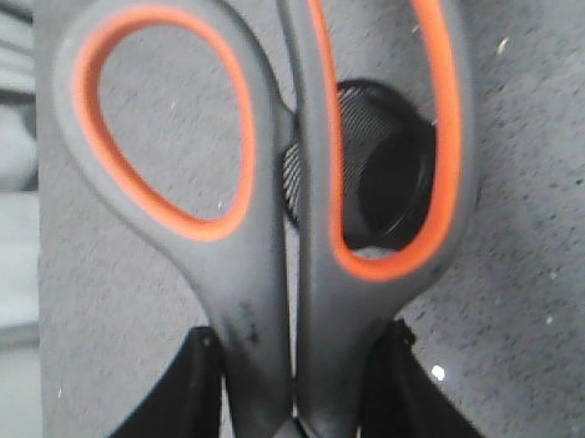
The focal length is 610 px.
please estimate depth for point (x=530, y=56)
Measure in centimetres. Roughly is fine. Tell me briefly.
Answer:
From the lens, point (x=530, y=56) is about 37 centimetres away.
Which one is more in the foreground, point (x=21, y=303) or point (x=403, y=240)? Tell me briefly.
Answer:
Of point (x=21, y=303) and point (x=403, y=240), the one in front from the camera's view is point (x=403, y=240).
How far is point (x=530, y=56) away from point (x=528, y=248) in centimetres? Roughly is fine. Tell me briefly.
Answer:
The actual distance between point (x=530, y=56) and point (x=528, y=248) is close to 12 centimetres.
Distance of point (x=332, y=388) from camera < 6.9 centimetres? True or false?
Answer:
False
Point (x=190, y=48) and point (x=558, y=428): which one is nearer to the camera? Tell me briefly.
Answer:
Of point (x=190, y=48) and point (x=558, y=428), nearest the camera position is point (x=558, y=428).
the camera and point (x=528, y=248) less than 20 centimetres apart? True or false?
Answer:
False
